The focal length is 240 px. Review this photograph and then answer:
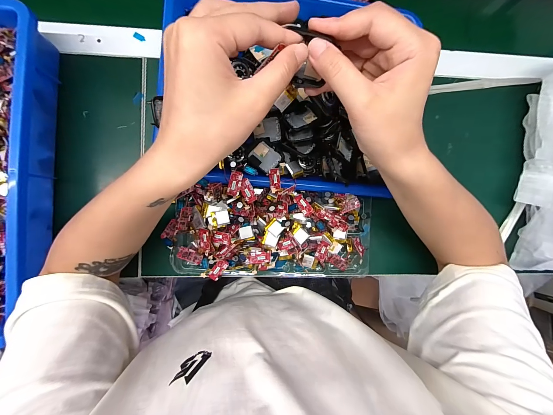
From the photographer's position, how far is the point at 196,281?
476 mm

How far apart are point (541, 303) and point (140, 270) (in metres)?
1.28

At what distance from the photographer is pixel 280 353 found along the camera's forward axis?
245mm

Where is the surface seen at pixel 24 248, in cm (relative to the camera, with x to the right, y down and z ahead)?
(-27.3, 4.4, 25.9)

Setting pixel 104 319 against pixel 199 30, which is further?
pixel 104 319

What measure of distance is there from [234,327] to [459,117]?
0.42m

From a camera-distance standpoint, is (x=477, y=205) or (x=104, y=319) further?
(x=477, y=205)

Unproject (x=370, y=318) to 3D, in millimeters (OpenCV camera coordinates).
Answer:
(294, 346, 744)

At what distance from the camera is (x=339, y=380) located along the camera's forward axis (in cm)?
20.9

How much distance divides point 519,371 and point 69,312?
1.203ft

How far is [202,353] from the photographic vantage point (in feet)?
0.72

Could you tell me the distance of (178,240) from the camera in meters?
0.31

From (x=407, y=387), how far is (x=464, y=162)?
31.2 cm

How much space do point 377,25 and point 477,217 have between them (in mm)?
206

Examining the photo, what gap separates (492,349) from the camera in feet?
0.65

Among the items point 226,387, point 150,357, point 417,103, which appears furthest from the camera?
point 150,357

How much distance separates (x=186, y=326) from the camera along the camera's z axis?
0.28 meters

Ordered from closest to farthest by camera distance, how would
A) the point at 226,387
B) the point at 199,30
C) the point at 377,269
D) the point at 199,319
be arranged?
the point at 199,30 → the point at 226,387 → the point at 199,319 → the point at 377,269

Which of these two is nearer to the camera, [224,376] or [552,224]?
[224,376]

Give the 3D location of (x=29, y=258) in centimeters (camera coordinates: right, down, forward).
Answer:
(-27.3, 5.7, 26.6)

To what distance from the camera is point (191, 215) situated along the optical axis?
1.001 feet

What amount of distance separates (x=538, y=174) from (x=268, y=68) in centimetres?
40.4

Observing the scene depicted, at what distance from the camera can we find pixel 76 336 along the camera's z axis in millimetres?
194
